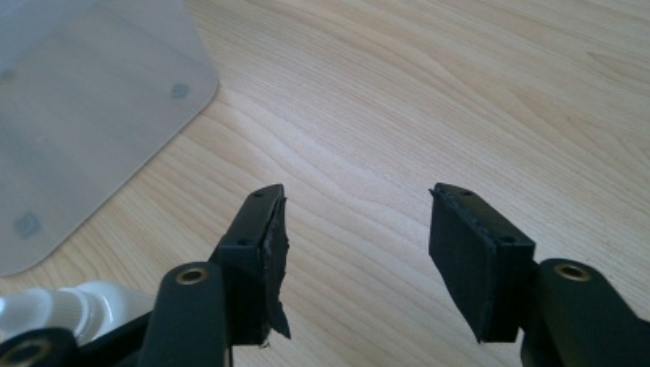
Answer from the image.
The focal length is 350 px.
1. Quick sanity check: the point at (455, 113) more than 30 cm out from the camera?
Nope.
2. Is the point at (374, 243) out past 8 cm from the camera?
Yep.
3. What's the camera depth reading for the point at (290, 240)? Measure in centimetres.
18.4 cm.
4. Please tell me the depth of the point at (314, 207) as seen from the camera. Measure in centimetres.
19.2 cm.
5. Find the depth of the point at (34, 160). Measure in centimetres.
16.2 cm.
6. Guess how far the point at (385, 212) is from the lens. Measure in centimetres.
18.6 cm.
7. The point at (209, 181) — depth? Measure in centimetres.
20.6 cm.
